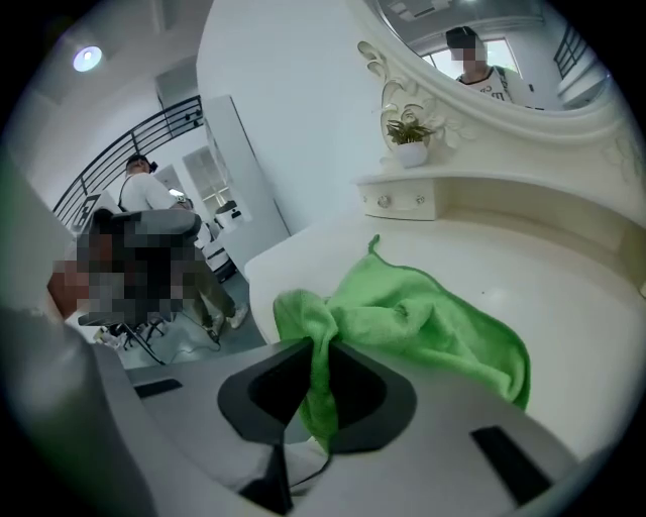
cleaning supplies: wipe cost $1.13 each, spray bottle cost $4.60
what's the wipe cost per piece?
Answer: The wipe cost is $1.13 each.
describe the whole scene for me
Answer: A wrist or gripper camera looks over a white vanity table with an ornate mirror, a small potted plant and a green cloth near the black gripper jaws. Someone in a dark cap shows in the mirror, and there are people and equipment in the room behind, with a black railing above. Parts of the image are pixelated.
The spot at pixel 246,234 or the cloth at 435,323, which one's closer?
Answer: cloth at 435,323
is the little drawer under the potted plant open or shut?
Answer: Shut.
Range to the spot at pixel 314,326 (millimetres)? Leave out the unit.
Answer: 110
